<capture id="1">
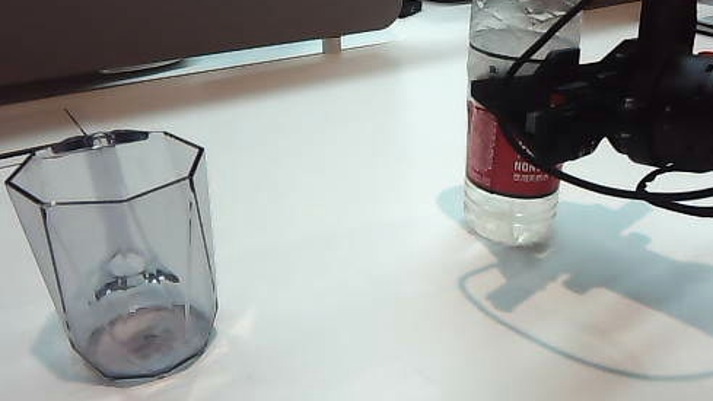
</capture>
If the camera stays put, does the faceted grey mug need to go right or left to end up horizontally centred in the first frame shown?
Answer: right
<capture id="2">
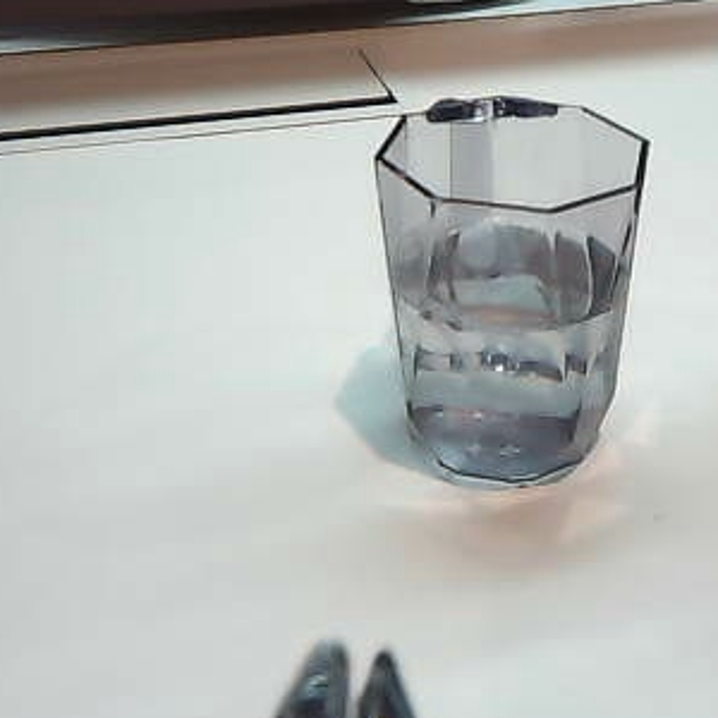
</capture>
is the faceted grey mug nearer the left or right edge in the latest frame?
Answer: right
